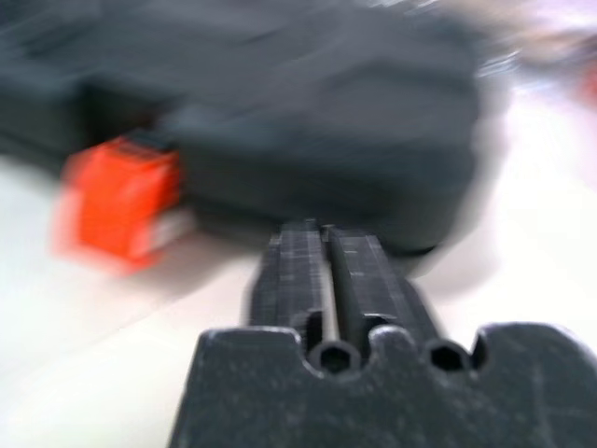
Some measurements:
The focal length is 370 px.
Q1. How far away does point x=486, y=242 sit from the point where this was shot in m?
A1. roughly 0.180 m

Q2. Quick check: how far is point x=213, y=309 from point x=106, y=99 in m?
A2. roughly 0.089 m

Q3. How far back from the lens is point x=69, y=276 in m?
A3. roughly 0.147 m

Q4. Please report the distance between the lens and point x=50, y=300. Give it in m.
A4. roughly 0.141 m

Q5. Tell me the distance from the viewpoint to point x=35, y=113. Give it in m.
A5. roughly 0.141 m

